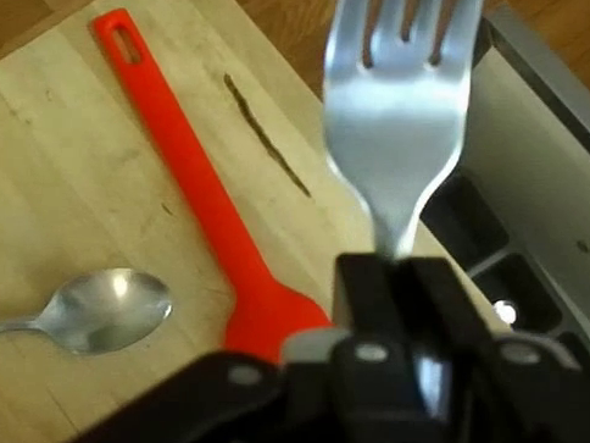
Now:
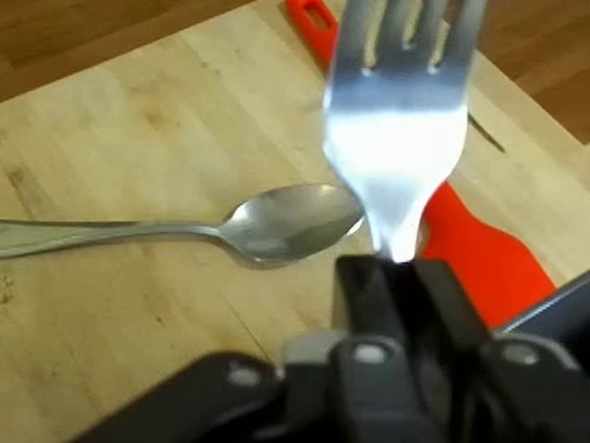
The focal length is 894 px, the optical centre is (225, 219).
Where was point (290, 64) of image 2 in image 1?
[102, 103]
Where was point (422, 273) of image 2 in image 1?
on the gripper
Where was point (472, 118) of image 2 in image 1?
[281, 158]
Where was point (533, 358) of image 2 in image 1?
on the gripper
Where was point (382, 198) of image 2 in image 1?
moved
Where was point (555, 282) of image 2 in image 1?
hidden
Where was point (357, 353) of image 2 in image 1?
on the gripper
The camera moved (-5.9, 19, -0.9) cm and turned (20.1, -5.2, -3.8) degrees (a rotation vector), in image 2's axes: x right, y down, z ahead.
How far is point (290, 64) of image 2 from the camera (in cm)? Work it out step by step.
Same point in image 1: (102, 103)
Lens distortion: small
With the camera's turn undone = (102, 103) rotated by (-20.1, 5.2, 3.8) degrees = (181, 415)
Shift in y = 415 − 64 = 351 px
Pixels from centre = 415 − 219 = 196 px
Depth = (focal length × move down − pixels from centre × move ahead) ÷ shift = (894 × 19 − 196 × (-0.9)) ÷ 351 = (16986 − (-176.4)) ÷ 351 = 17162.4 ÷ 351 = 48.9 cm
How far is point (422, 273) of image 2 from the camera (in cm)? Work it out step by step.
Same point in image 1: it moves with the camera, so can't triangulate
Estimated depth ≈ 15.8 cm
